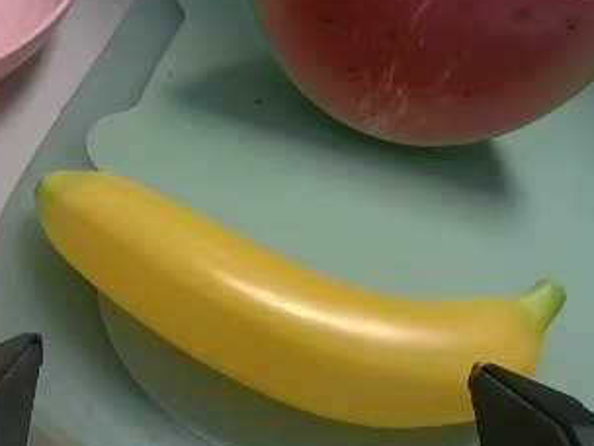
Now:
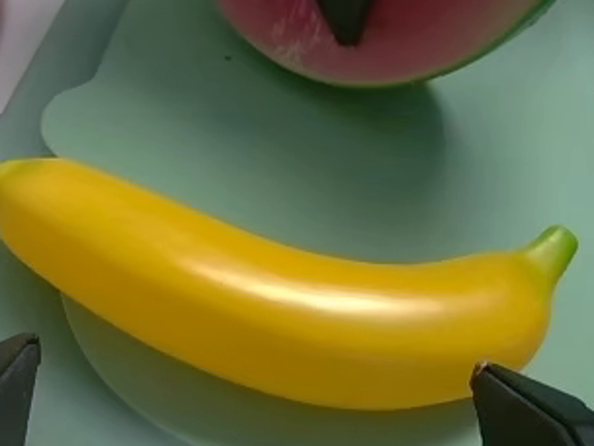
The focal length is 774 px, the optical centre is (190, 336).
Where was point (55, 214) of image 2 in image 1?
[106, 222]
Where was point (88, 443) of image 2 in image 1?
[116, 433]
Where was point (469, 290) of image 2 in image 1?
[471, 327]
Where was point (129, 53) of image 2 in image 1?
[169, 89]
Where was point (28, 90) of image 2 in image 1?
[74, 111]
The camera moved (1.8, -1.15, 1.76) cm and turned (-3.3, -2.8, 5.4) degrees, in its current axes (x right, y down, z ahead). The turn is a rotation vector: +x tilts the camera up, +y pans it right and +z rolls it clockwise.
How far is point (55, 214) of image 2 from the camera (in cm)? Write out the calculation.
Match in image 1: (106, 222)
Lens distortion: small
Without the rotation = (106, 222) rotated by (3.3, 2.8, -5.4) degrees = (131, 183)
Shift in x = 131 - 55 = 76 px
Pixels from centre = 131 - 190 = -59 px
Depth = (focal length * move right - pixels from centre * move ahead) / shift = (774 * 1.8 - (-59) * 1.76) / 76 = (1393.2 - (-103.84)) / 76 = 1497.04 / 76 = 19.7 cm
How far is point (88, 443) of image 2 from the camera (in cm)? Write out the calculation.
Match in image 1: (116, 433)
Lens distortion: small
Without the rotation = (116, 433) rotated by (3.3, 2.8, -5.4) degrees = (162, 393)
Shift in x = 162 - 88 = 74 px
Pixels from centre = 162 - 190 = -28 px
Depth = (focal length * move right - pixels from centre * move ahead) / shift = (774 * 1.8 - (-28) * 1.76) / 74 = (1393.2 - (-49.28)) / 74 = 1442.48 / 74 = 19.5 cm
